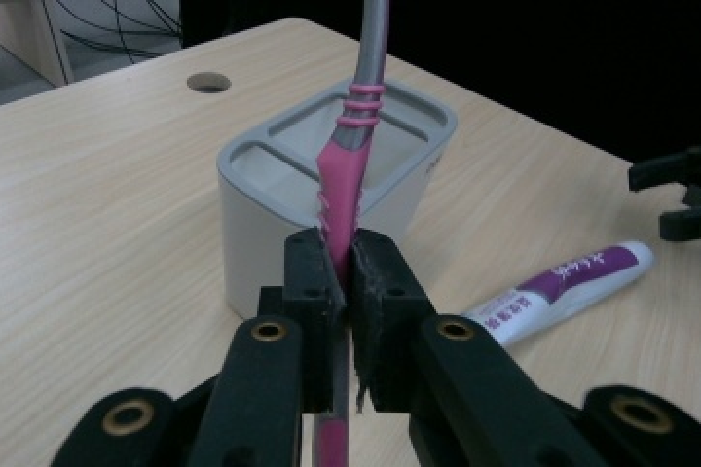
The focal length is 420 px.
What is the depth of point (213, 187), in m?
0.36
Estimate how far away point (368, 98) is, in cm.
8.8
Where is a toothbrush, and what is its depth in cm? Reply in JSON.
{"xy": [343, 156], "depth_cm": 9.1}
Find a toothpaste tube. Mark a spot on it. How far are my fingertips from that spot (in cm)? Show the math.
Where the fingertips would meet: pixel (337, 261), depth ≈ 11.4 cm
Toothpaste tube: pixel (575, 285), depth ≈ 29.7 cm
Forward = object depth − fingertip depth = 29.7 − 11.4 = 18.3 cm
Right of the fingertips ≈ 18.4 cm
Down from the fingertips ≈ 2.9 cm
Straight-line distance = √(forward² + right² + down²) = √(18.3² + 18.4² + 2.9²) = 26.1 cm
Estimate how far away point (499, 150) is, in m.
0.47
